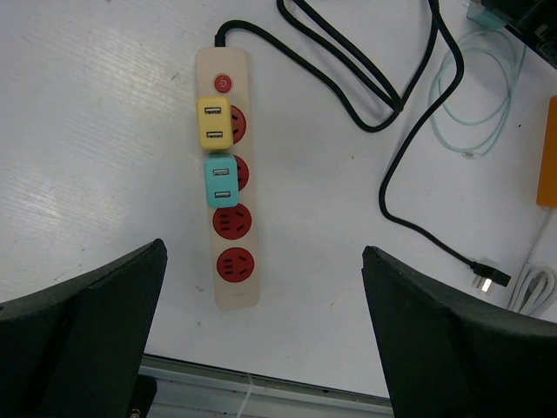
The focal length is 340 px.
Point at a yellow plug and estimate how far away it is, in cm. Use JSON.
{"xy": [213, 109], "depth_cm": 25.9}
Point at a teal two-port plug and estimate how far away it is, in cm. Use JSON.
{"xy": [221, 165], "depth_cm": 26.8}
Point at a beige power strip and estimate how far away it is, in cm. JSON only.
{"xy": [221, 67], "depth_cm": 29.9}
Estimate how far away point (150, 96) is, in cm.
31.3
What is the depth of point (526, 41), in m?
0.347
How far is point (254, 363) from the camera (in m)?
0.404
